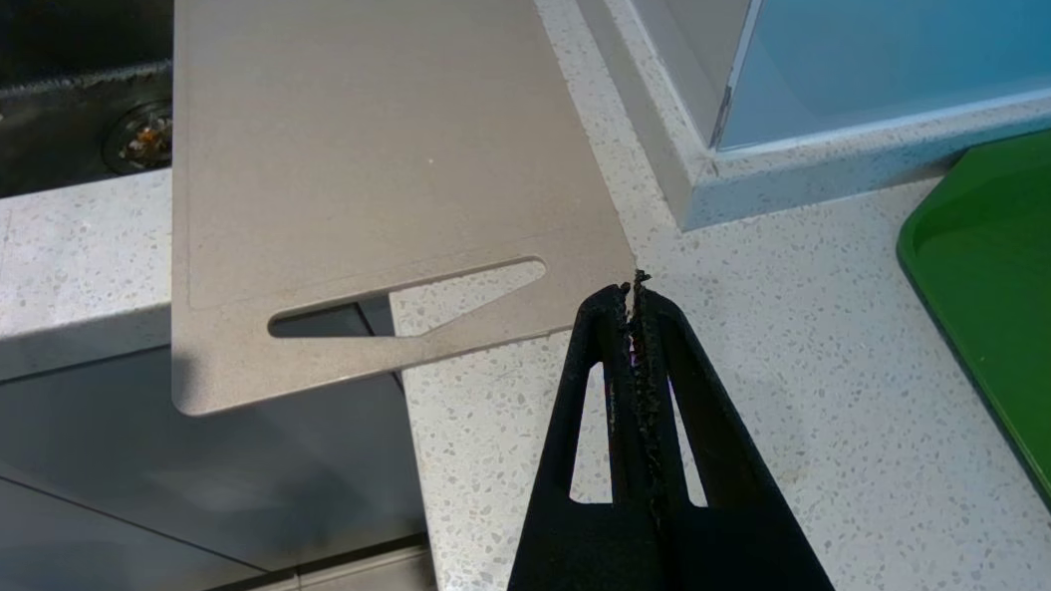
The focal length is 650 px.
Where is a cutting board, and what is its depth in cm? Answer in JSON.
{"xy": [386, 162], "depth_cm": 39.5}
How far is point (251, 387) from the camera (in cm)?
32.9
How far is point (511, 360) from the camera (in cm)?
33.8
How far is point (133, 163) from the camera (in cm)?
70.4
